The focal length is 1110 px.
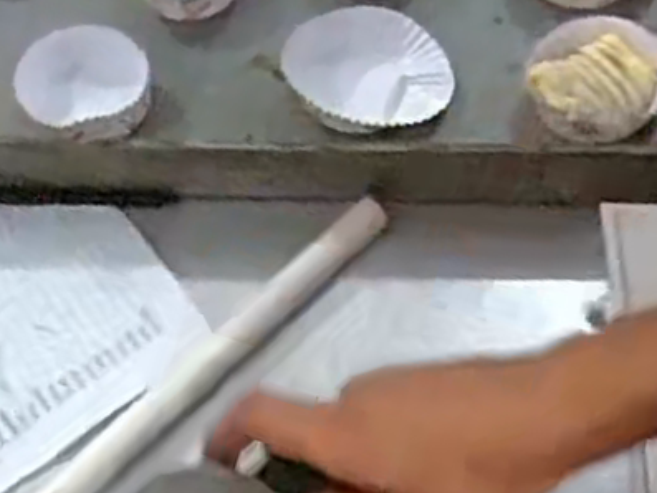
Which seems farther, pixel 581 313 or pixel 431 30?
pixel 431 30

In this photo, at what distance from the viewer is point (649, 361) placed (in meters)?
0.426

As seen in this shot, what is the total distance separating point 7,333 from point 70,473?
0.089 meters

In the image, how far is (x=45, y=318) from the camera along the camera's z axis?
60.3 cm

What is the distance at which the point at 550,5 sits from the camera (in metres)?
0.703

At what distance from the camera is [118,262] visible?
2.023ft

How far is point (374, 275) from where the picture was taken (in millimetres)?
610

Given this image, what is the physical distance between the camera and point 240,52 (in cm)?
70.4

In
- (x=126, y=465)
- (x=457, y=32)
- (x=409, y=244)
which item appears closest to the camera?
(x=126, y=465)

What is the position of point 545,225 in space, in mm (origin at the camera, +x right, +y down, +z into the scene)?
(121, -12, 623)

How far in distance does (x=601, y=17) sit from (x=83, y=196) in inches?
12.89

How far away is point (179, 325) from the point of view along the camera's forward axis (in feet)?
1.954

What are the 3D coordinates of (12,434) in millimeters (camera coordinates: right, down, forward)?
(-161, 95, 573)

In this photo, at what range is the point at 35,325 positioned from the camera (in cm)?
60.2

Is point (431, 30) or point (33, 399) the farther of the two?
point (431, 30)

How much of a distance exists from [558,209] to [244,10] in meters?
0.242

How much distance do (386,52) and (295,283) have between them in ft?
0.539

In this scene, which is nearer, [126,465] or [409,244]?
[126,465]

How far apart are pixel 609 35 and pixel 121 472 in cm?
37.6

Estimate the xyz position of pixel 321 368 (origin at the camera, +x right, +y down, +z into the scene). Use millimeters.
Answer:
(-4, 63, 588)

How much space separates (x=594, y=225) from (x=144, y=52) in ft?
0.955

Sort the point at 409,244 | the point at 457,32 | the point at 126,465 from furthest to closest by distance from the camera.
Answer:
the point at 457,32 → the point at 409,244 → the point at 126,465

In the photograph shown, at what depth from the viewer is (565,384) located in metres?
0.428
